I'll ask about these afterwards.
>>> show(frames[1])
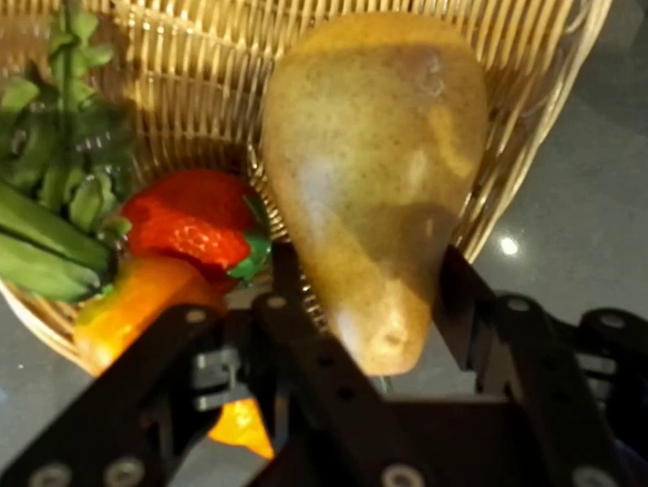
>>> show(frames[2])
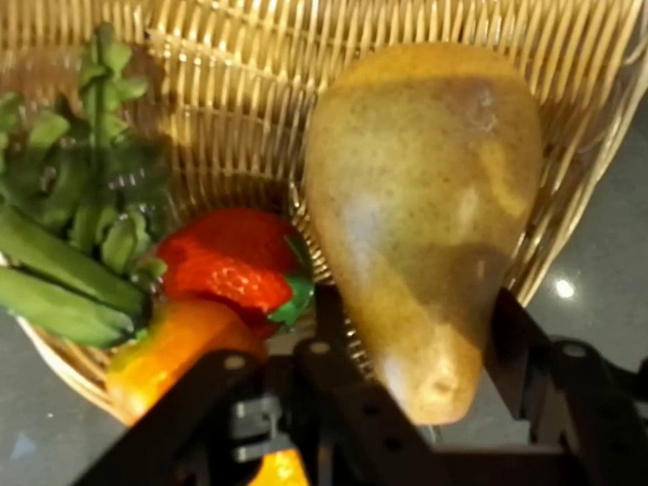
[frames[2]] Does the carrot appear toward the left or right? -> left
